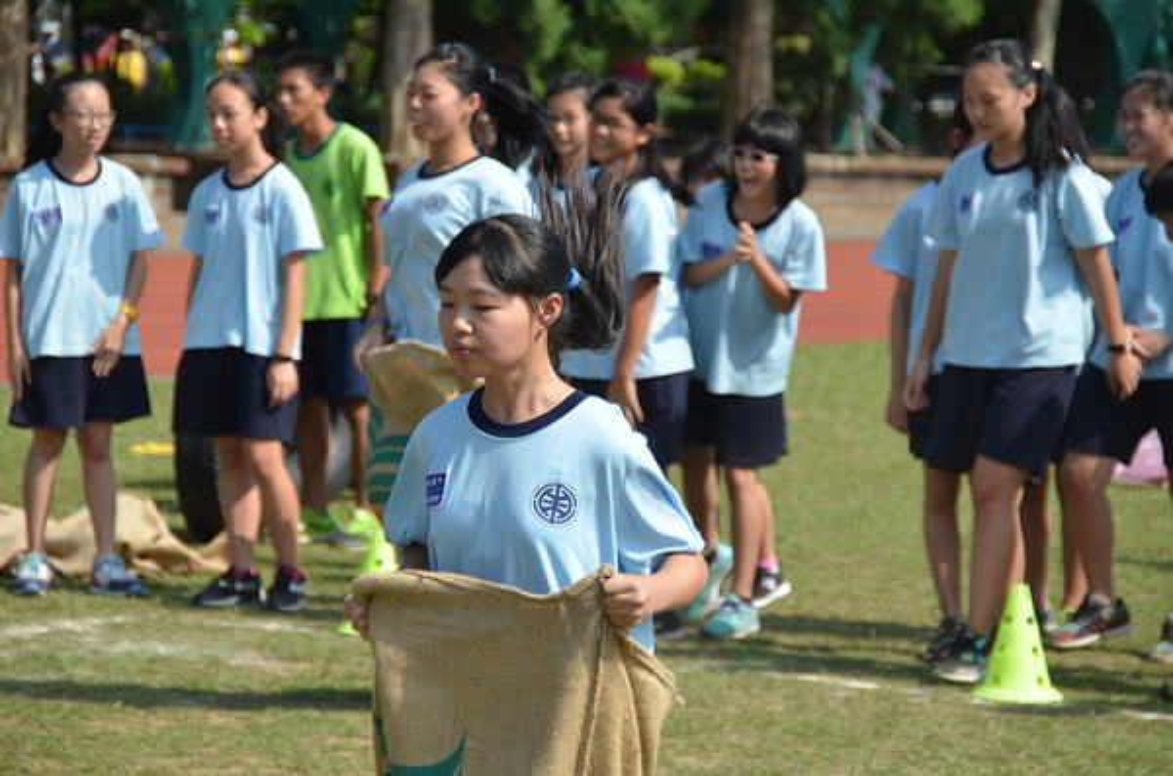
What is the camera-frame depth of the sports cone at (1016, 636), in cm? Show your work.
Opposite edges: (1019, 582), (1018, 703)
Physical span across the line of sight: about 38.5 cm
Span in the image = sqrt((1019 - 1018)^2 + (703 - 582)^2) = 121 px
Focal length: about 2680 px
Distance = focal length * physical span / span in the image = 2680 * 38.5 / 121 = 852.7 cm
